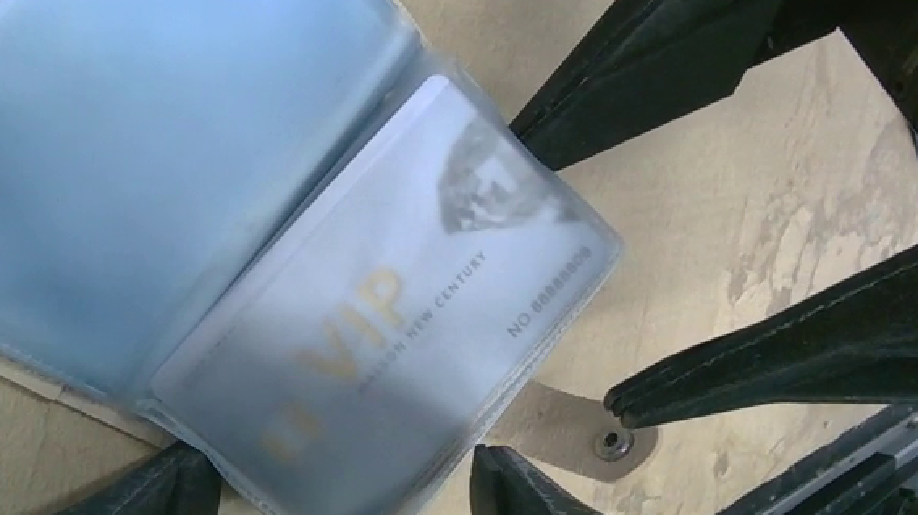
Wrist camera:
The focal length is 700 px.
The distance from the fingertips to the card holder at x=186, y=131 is 0.072 meters.
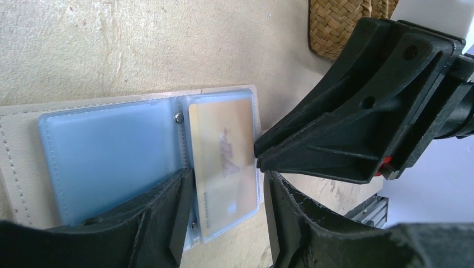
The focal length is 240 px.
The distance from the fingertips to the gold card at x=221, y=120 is 0.036 meters.
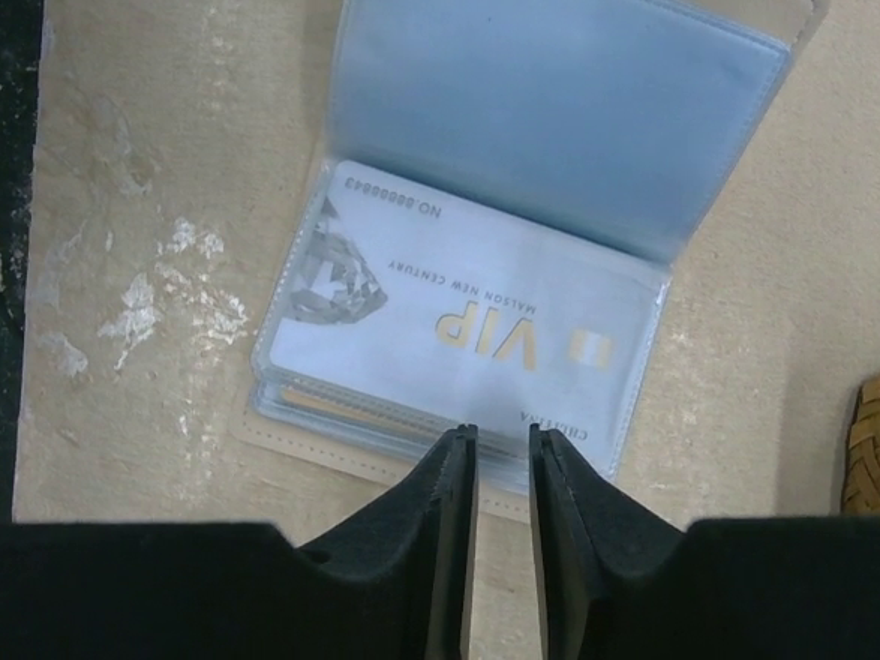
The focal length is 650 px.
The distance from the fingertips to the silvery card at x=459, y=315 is 0.040 meters.
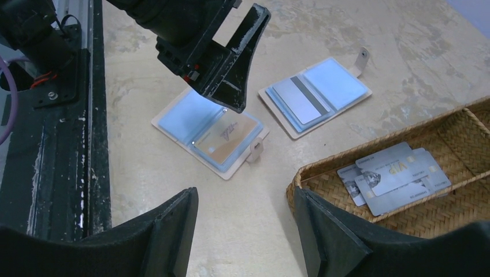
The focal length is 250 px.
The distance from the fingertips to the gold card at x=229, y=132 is 0.240 meters.
